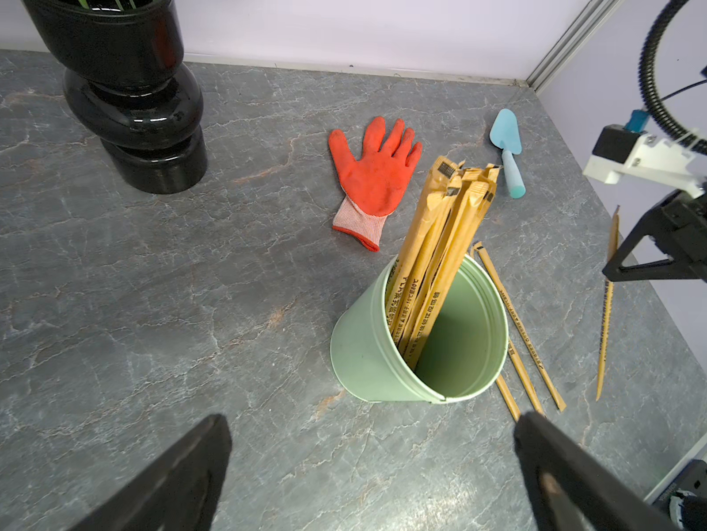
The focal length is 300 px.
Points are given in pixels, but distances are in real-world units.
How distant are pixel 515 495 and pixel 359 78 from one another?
0.600 meters

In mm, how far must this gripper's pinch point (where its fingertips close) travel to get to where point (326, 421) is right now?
233

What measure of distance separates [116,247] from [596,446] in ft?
2.009

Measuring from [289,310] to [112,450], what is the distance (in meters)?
0.177

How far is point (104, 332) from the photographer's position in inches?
11.09

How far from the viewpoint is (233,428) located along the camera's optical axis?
0.923 feet

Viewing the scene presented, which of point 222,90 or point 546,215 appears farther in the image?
point 546,215

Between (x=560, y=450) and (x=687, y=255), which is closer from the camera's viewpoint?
(x=560, y=450)

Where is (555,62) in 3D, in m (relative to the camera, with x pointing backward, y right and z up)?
(-0.655, 0.465, 0.436)

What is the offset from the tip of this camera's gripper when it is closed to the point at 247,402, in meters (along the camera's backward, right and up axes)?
(-0.196, -0.105, -0.073)

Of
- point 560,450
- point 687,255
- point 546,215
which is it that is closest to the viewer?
point 560,450

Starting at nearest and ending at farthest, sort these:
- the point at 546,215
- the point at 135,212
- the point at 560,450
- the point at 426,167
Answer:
the point at 560,450
the point at 135,212
the point at 426,167
the point at 546,215

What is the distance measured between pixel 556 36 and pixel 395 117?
1.524 feet

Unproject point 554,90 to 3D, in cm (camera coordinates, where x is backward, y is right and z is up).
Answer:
(-67.1, 47.2, 38.4)

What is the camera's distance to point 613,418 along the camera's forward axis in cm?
40.5

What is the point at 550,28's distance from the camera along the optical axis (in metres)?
0.612

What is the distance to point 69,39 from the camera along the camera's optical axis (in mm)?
204

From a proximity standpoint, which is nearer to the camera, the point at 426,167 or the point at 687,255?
the point at 687,255

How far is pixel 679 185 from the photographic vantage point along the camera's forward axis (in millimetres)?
226

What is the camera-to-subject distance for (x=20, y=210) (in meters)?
0.299

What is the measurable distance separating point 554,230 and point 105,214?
0.651 meters

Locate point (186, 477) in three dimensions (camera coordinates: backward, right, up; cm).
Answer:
(-7.7, -4.2, -5.0)

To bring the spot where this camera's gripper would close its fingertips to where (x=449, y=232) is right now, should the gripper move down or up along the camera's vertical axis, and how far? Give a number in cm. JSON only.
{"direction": "up", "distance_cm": 6.8}

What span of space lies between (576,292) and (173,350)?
0.572m

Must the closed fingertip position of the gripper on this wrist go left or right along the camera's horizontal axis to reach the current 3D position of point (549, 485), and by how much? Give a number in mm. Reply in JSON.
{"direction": "right", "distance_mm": 48}

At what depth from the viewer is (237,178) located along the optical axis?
37.8 cm

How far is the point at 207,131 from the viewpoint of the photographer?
1.278 feet
